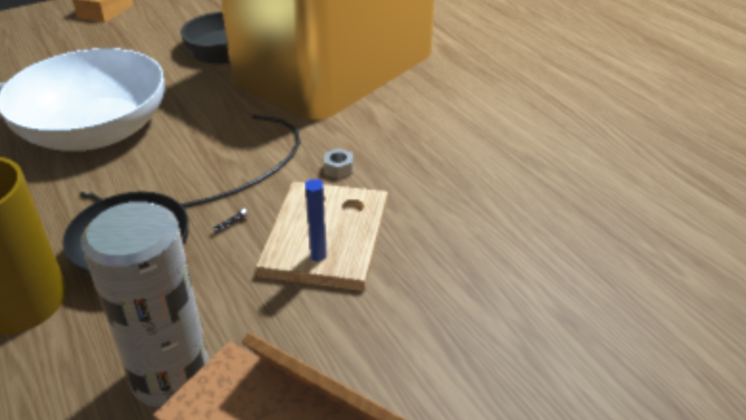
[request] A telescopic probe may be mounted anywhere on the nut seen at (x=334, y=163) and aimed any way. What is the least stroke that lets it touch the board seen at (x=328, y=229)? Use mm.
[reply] 24
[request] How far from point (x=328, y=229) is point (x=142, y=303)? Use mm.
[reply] 209
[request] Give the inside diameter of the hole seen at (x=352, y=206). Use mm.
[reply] 19
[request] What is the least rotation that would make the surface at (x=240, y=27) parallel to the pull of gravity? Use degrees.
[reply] 0
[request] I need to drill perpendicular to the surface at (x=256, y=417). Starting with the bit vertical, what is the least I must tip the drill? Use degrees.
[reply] 0
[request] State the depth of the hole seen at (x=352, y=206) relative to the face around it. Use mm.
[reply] 8
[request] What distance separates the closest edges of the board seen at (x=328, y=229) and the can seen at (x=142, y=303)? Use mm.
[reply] 80
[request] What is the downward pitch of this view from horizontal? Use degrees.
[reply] 40
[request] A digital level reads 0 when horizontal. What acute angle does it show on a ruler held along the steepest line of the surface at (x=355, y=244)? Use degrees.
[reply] 0
